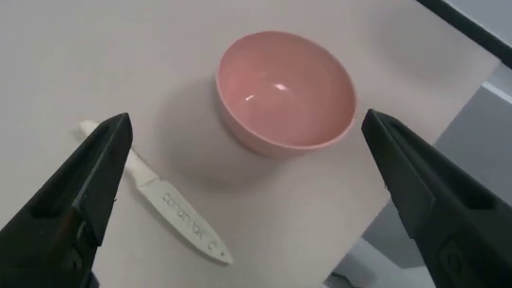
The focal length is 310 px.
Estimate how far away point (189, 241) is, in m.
0.284
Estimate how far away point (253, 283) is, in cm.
28.2
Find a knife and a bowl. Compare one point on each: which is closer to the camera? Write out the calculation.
Knife: at (156, 194), depth ≈ 29.9 cm
Bowl: at (284, 91), depth ≈ 38.2 cm
Compare the depths: 29.9 < 38.2
Answer: knife
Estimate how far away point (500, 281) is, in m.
0.066
